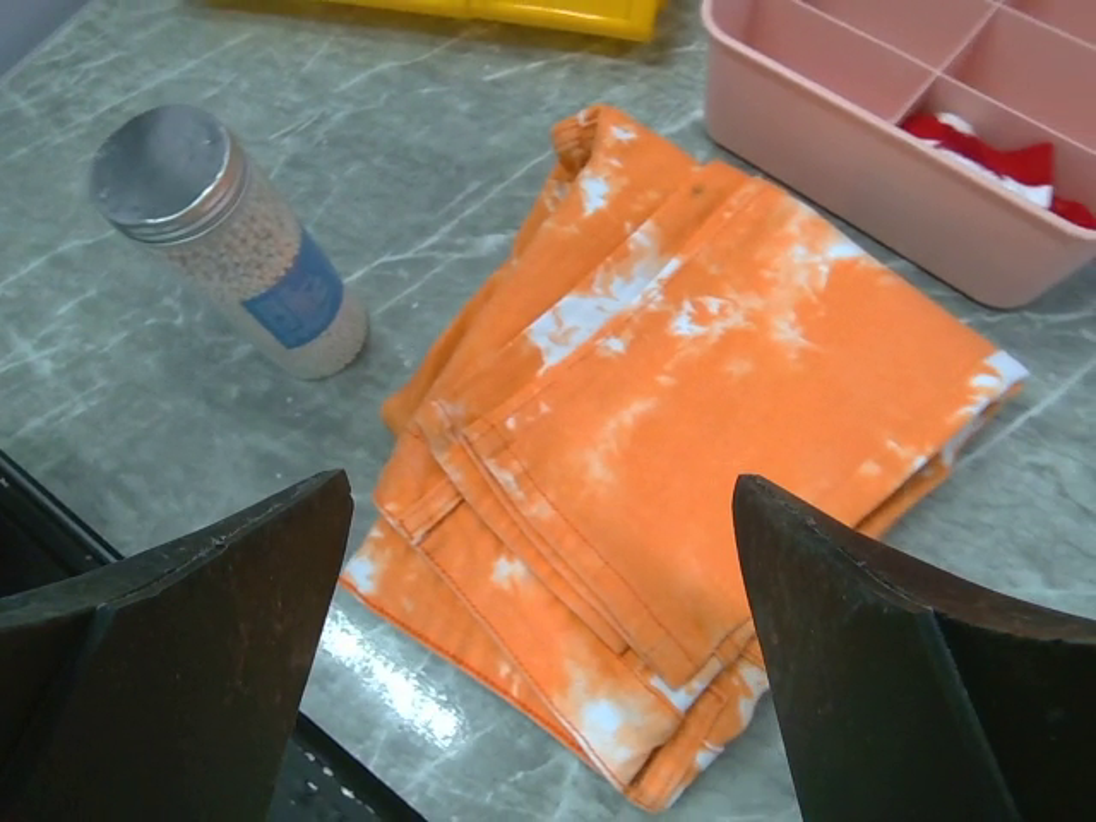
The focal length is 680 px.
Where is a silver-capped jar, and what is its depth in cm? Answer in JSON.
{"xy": [177, 184], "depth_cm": 25.0}
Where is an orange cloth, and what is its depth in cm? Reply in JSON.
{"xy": [679, 334], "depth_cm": 34.1}
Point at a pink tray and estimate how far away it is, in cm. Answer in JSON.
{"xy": [800, 50], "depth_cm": 38.5}
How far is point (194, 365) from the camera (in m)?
0.394
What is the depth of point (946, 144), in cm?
33.2
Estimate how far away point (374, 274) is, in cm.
40.5
